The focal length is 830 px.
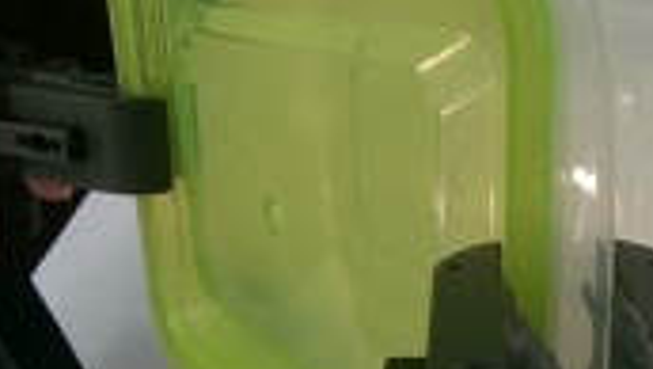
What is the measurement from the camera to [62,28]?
1244mm

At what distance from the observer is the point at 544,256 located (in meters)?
0.09

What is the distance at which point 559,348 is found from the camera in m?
0.09

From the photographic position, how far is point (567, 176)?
0.280ft
